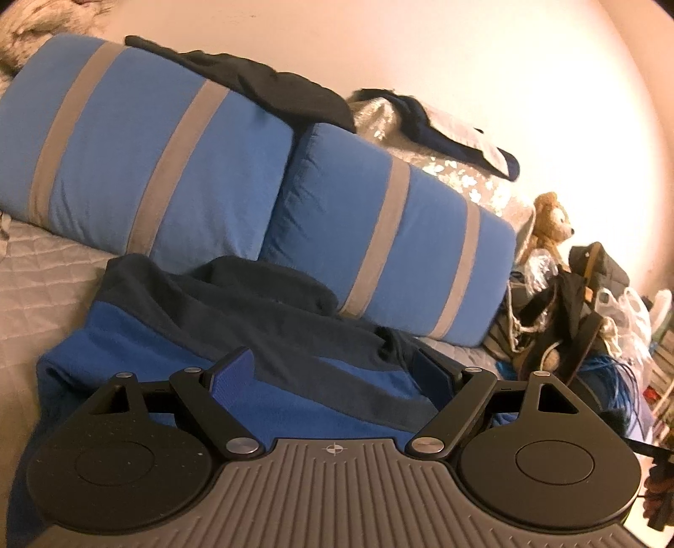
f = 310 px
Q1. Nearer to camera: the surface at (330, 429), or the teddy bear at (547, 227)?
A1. The surface at (330, 429).

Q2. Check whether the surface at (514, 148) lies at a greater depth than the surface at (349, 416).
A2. Yes.

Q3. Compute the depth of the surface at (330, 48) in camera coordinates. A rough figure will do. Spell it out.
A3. Sixty-six centimetres.

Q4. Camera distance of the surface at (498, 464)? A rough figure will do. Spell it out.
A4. Five centimetres.

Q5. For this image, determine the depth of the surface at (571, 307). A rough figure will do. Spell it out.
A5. Sixty-five centimetres.

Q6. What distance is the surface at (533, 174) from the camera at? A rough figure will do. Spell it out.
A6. Ninety-eight centimetres.

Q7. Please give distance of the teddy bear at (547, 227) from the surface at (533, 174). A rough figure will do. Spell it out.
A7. Twenty-four centimetres.

